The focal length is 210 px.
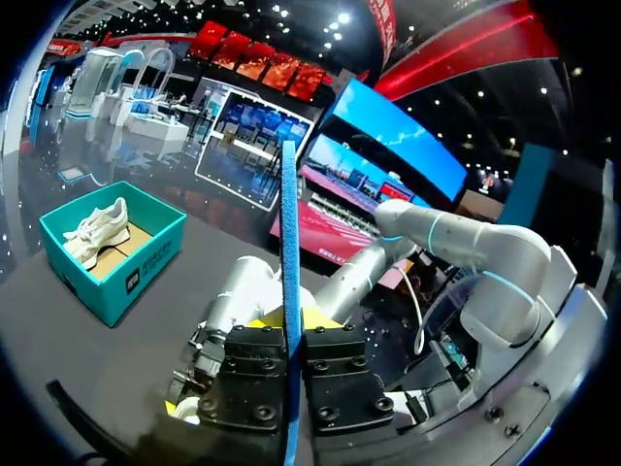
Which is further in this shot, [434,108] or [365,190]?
[434,108]

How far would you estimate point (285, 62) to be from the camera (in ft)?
14.85

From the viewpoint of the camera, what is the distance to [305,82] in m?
4.84

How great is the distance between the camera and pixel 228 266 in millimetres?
679

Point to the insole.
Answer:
(287, 243)

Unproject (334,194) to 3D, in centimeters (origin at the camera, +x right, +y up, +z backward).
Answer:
(34.1, 41.9, -224.3)

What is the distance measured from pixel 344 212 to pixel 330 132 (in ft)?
2.97

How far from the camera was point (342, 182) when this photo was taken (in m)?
2.14

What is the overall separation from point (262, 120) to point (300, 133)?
1163mm

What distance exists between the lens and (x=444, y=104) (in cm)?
388.1

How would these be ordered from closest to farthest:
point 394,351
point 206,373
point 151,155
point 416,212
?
1. point 206,373
2. point 416,212
3. point 394,351
4. point 151,155

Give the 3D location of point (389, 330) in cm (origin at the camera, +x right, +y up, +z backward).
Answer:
(103.1, -117.5, -210.8)

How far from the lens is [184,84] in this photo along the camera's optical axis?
4.28m

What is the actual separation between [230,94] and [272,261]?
6107mm

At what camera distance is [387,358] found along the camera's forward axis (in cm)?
164.5

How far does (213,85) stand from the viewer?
15.011 ft

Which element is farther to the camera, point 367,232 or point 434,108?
point 434,108

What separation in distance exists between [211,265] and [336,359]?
0.65 m
